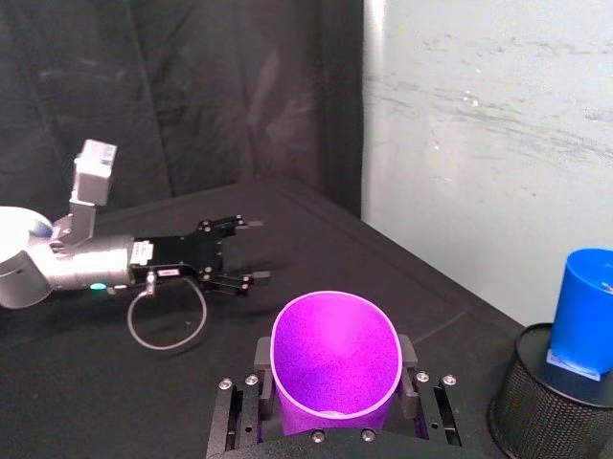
estimated 3D distance, the purple cup at (335, 357) to the spot at pixel (147, 379): 32.2 cm
estimated 3D distance, the spot at pixel (338, 270) to the spot at pixel (128, 170): 48.3 cm
estimated 3D distance, the spot at pixel (551, 348) to the spot at pixel (73, 408): 45.5 cm
estimated 3D distance, the spot at pixel (375, 36) to the spot at pixel (24, 361): 94.5 cm
more distant of the spot at pixel (551, 348) / the purple cup at (335, 357): the spot at pixel (551, 348)
sensor-to-spot at pixel (338, 270) distance: 58.0 cm
nearer the camera, the spot at pixel (375, 36) or the spot at pixel (24, 361): the spot at pixel (24, 361)
